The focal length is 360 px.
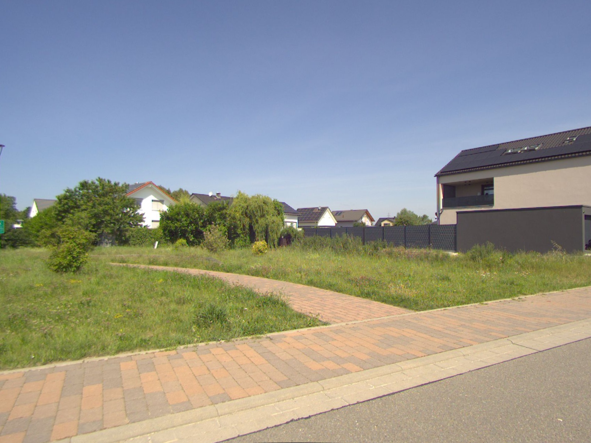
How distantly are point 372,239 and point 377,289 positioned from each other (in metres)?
26.9

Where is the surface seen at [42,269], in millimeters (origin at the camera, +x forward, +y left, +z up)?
(10960, 7596, -1380)

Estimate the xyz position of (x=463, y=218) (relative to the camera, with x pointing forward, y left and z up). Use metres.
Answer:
(28.90, -13.35, 0.23)

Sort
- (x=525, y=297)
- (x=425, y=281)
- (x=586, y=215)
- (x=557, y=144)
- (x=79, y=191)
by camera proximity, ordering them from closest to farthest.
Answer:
(x=525, y=297)
(x=425, y=281)
(x=586, y=215)
(x=557, y=144)
(x=79, y=191)

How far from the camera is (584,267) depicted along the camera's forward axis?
11.4m

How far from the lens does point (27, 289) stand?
27.3ft

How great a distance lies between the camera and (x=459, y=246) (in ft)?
95.6

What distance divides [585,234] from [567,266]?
53.7 ft

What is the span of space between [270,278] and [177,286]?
2.67m

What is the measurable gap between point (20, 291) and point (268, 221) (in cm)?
3486

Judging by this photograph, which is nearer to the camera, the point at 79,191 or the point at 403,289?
the point at 403,289

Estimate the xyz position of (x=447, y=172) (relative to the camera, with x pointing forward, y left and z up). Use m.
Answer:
(32.64, -13.70, 4.25)

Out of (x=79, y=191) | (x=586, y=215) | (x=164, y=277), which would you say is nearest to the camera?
(x=164, y=277)

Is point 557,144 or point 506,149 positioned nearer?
point 557,144

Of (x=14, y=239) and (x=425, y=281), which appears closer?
(x=425, y=281)

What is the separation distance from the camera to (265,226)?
43.6 metres

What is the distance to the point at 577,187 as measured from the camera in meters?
25.1

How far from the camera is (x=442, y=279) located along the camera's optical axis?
954 centimetres

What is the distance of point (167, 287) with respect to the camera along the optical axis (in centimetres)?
814

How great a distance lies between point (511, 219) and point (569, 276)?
17.6m

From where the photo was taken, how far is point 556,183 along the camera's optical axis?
25987 millimetres

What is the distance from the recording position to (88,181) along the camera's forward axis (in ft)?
108

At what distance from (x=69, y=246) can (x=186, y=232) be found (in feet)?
89.6
